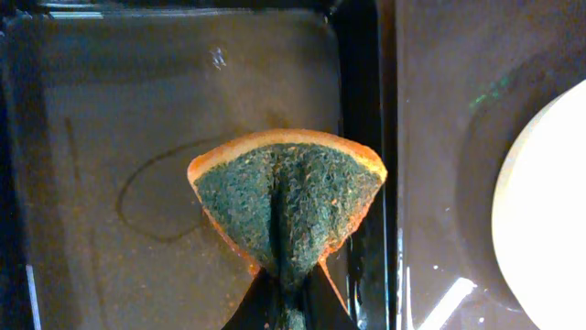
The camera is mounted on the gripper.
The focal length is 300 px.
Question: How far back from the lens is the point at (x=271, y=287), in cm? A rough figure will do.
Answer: 7 cm

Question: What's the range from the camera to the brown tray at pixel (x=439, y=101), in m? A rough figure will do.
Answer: 0.18 m

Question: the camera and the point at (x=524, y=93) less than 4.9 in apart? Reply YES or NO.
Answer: NO

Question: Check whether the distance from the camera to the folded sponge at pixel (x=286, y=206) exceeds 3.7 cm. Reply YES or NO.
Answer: YES

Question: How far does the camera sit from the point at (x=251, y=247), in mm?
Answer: 83 mm

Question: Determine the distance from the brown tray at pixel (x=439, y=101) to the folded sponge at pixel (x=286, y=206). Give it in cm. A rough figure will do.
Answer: 15 cm

